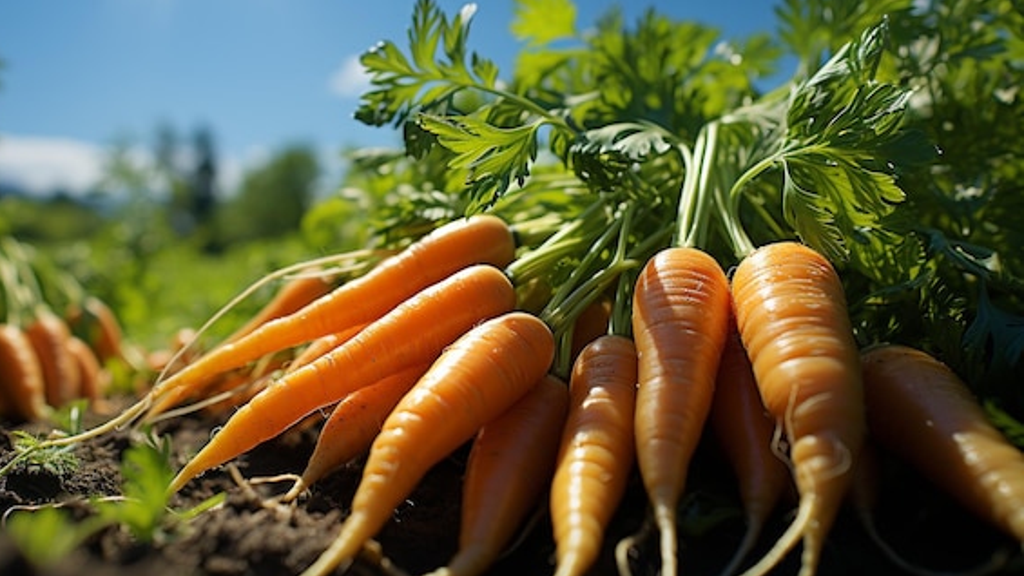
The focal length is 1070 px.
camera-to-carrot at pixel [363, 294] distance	43.7 centimeters
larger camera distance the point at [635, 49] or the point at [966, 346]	the point at [635, 49]
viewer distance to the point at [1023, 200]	46.2 centimeters
